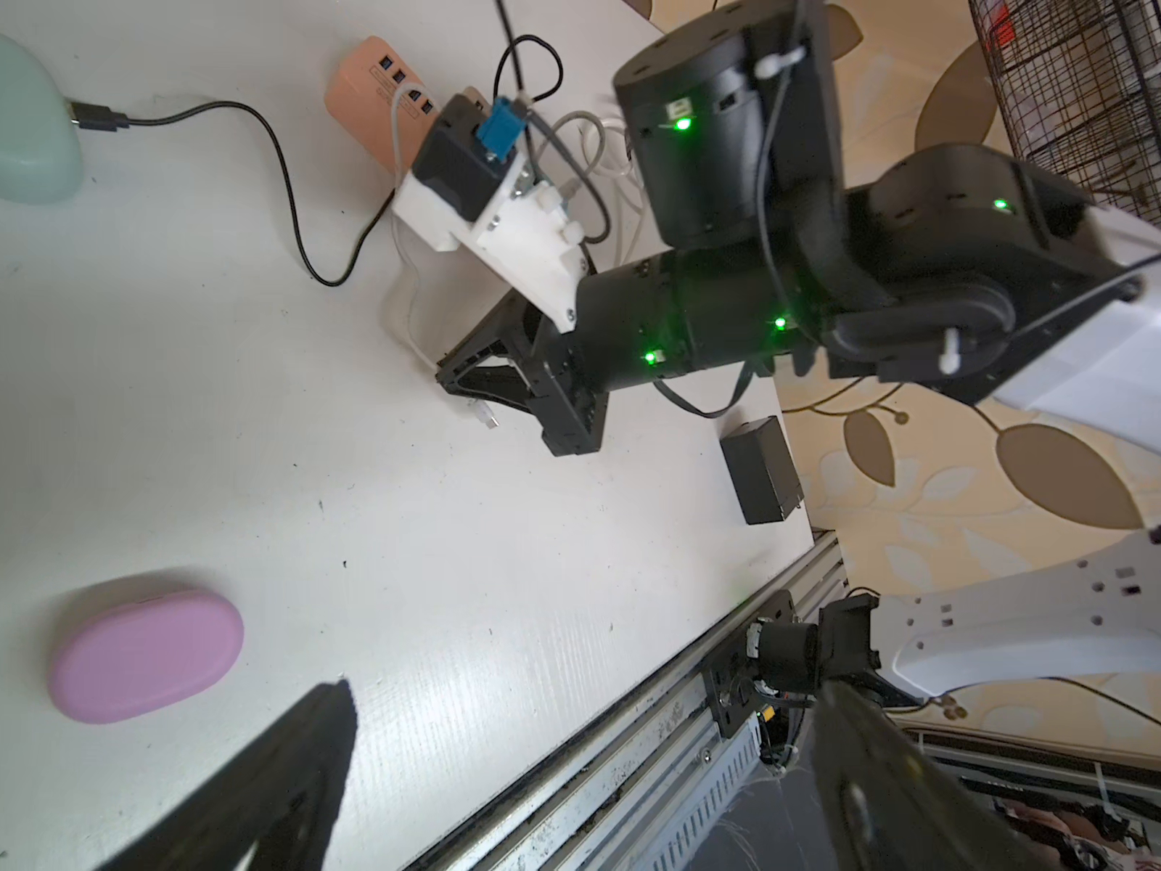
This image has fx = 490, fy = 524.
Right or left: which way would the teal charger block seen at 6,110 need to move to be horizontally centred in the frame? right
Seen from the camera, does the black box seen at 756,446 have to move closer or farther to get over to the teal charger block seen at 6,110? closer
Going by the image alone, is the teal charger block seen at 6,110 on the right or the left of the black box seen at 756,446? left
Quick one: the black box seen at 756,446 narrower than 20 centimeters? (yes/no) yes
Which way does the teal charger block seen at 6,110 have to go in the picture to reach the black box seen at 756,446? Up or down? down
